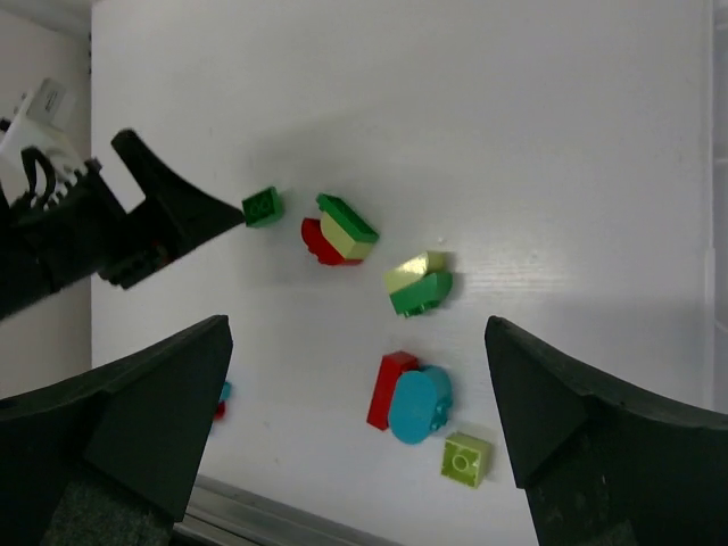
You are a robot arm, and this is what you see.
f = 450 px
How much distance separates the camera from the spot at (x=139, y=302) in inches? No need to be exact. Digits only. 25
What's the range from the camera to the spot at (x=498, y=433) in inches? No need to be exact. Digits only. 14
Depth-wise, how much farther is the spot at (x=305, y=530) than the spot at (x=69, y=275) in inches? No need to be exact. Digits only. 7
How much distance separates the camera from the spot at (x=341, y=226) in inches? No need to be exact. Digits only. 16
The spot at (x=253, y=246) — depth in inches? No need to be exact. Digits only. 20
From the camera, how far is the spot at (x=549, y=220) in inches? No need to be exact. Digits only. 13
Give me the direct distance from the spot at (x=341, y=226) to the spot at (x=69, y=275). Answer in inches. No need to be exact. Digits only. 8
